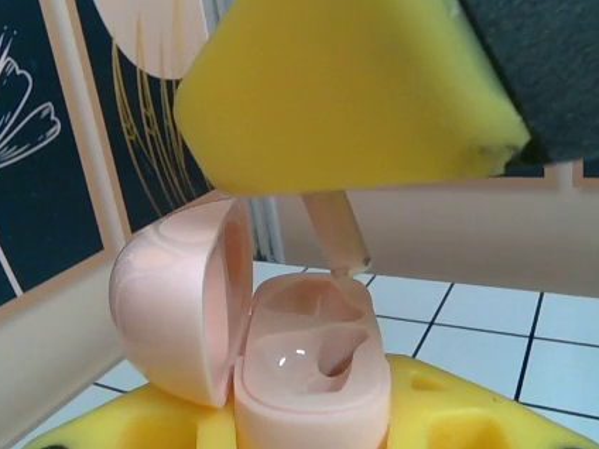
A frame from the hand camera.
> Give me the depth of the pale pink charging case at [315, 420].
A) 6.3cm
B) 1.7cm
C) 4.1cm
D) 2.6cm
A
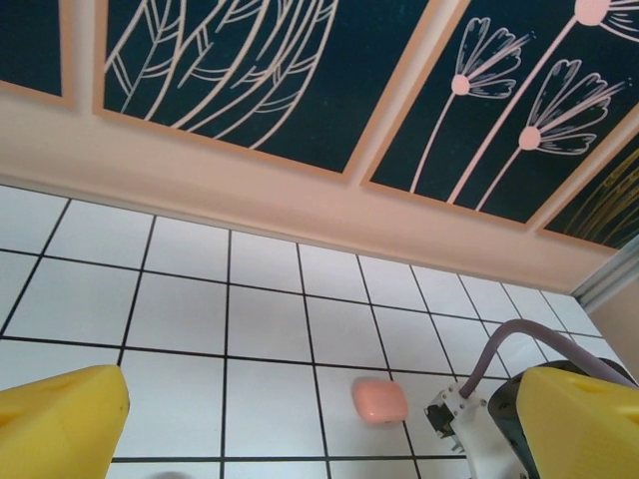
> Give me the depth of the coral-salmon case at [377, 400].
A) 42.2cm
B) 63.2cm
A
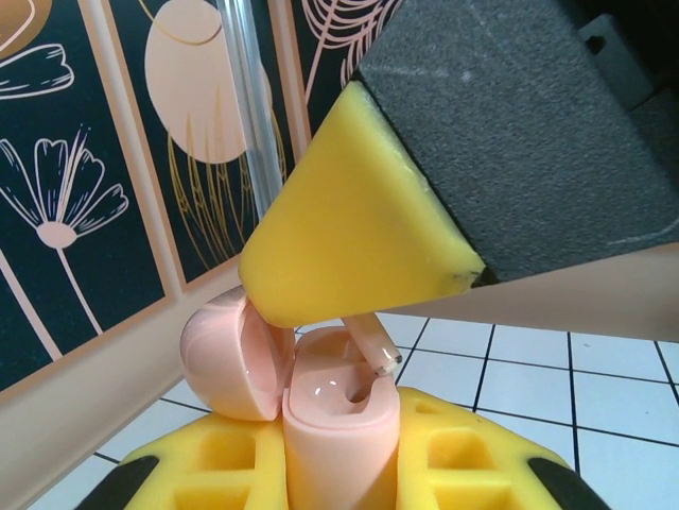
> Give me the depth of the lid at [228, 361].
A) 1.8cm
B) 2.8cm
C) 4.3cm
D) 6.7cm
D
